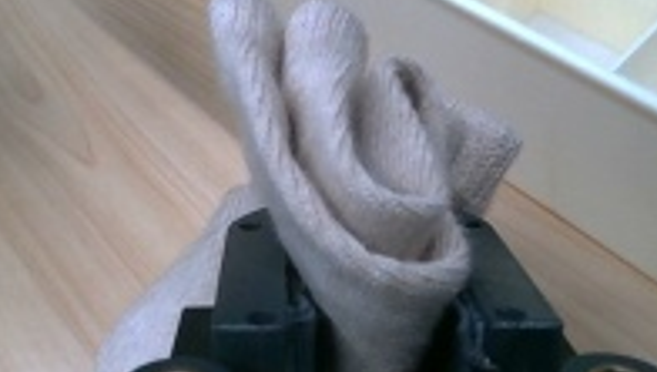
Of the spot at pixel (125,286) and the spot at pixel (179,62), the more distant from the viewpoint is the spot at pixel (179,62).
Of the spot at pixel (487,58) and the spot at pixel (481,256), the more distant from the viewpoint is the spot at pixel (487,58).
Of the spot at pixel (487,276) and the spot at pixel (454,35), the more distant from the viewpoint is the spot at pixel (454,35).
